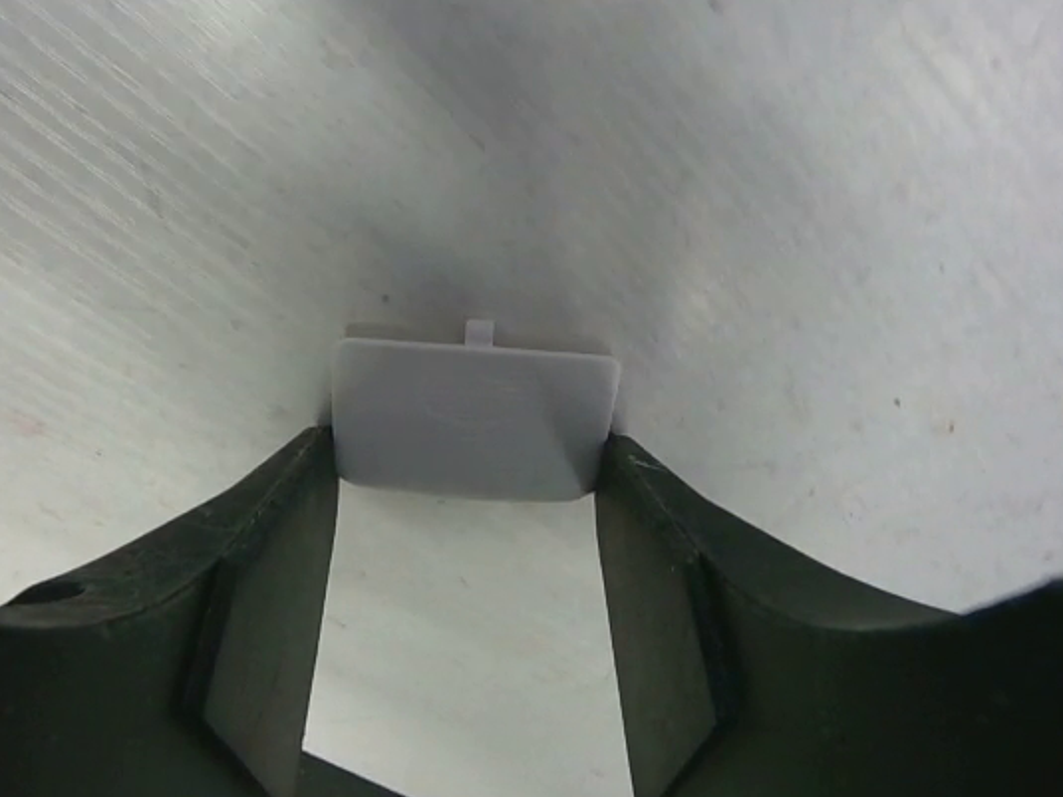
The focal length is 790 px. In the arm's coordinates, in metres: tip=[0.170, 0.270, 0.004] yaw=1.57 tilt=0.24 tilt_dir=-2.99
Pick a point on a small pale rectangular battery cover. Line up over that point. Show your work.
Small pale rectangular battery cover: pixel (475, 414)
Where the gripper would land: (465, 449)
Error right in the picture ≈ 0.002 m
Error up in the picture ≈ 0.015 m
Picture right, in the arm's axes = (cos(yaw), sin(yaw)) = (cos(1.57), sin(1.57)) = (0.001, 1.000)
Picture up, in the arm's axes = (-sin(yaw), cos(yaw)) = (-1.000, 0.001)
Move = error right · picture right + error up · picture up = 0.002 · (0.001, 1.000) + 0.015 · (-1.000, 0.001) = (-0.015, 0.002) m
New position = tip + move = (0.170, 0.270) + (-0.015, 0.002) = (0.155, 0.272) m
Length of the move = √((-0.015)² + 0.002²) = 0.015 m
Lined up to begin with (within 0.02 m)? 0.015 < 0.02, so yes
